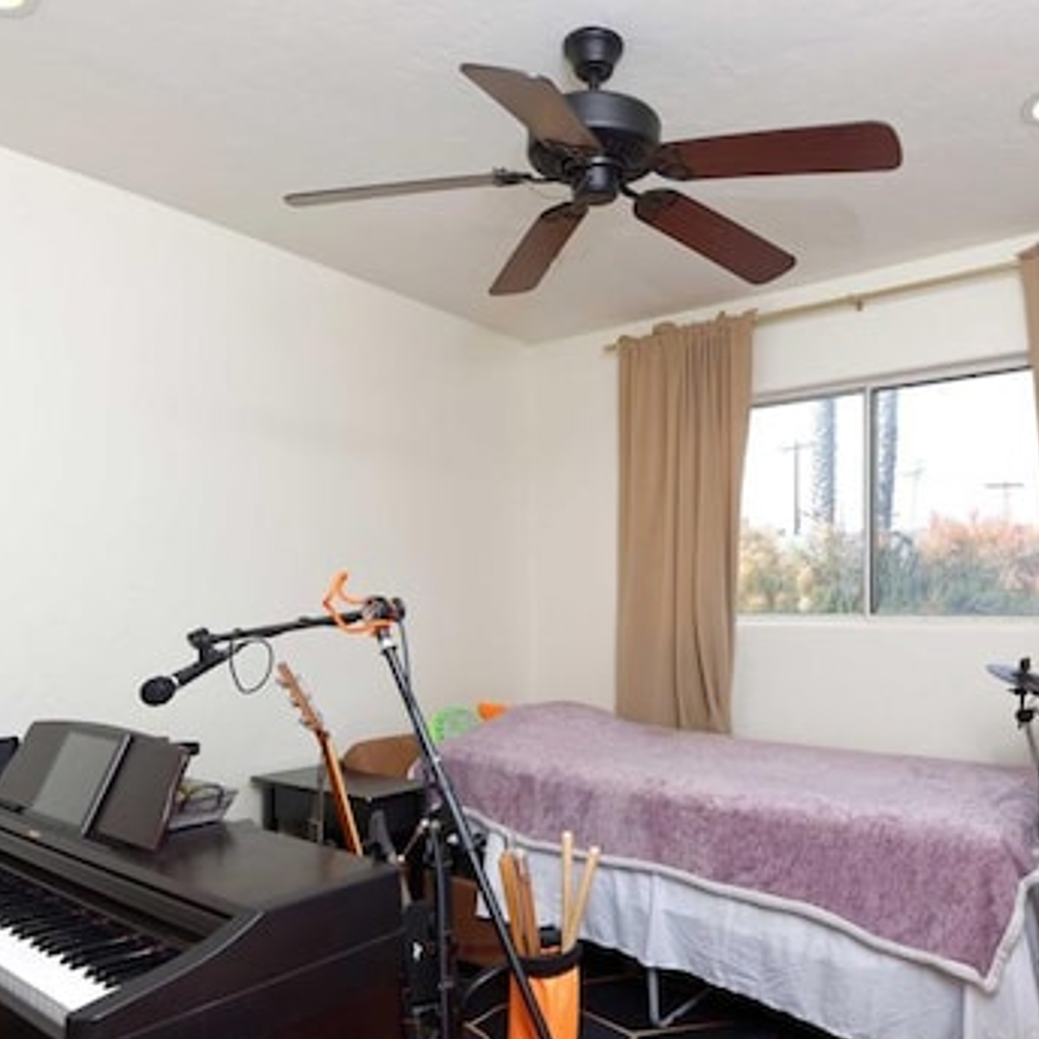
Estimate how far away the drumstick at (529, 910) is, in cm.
202.3
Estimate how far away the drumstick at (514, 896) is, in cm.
203.4
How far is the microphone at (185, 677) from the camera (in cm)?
152.4
